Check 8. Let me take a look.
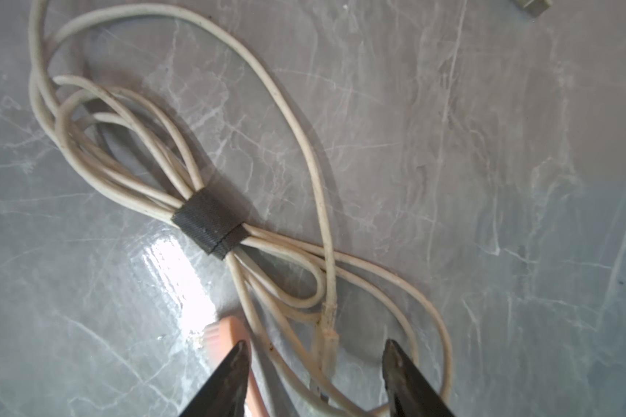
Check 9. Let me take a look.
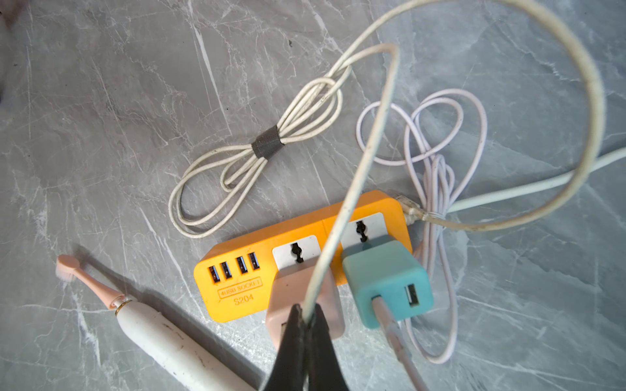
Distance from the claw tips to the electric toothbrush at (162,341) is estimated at 15.9 cm.
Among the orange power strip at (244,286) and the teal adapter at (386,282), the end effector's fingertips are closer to the teal adapter.
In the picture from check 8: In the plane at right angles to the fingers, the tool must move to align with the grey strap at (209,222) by 4.5 cm left and 4.0 cm up.
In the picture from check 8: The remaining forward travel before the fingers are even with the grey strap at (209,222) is 2.6 cm.
